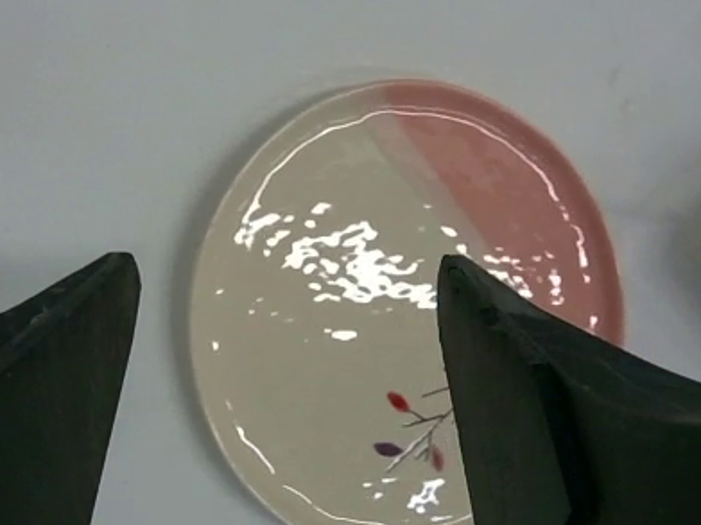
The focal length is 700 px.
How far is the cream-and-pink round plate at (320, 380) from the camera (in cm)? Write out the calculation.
Actual span ≈ 20.5 cm
Opposite edges: (258, 496), (524, 124)
Span in the image = √((524 − 258)² + (496 − 124)²) = 457 px
Depth = focal length × actual span / span in the image = 700 × 20.5 / 457 = 31.4 cm
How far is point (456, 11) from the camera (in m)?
0.341
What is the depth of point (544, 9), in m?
0.357
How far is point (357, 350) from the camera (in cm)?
29.6
